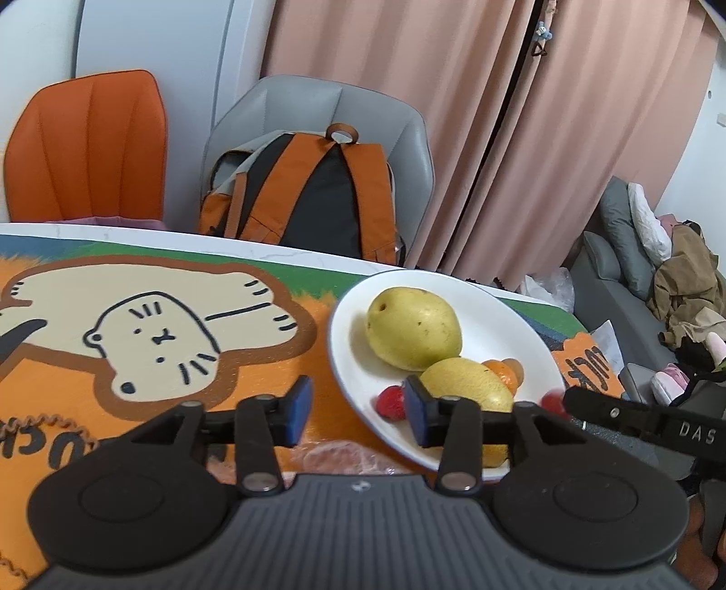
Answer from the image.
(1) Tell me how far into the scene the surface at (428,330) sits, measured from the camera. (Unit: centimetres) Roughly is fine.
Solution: 23 cm
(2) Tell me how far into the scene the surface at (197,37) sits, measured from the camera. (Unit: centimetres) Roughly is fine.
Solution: 58 cm
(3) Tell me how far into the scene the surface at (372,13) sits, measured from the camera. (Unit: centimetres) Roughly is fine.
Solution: 91 cm
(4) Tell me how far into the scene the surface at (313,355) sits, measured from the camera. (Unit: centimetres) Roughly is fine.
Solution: 26 cm
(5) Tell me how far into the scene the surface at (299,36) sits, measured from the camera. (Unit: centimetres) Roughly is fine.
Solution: 95 cm
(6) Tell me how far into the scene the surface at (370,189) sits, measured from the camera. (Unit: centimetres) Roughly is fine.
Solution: 57 cm
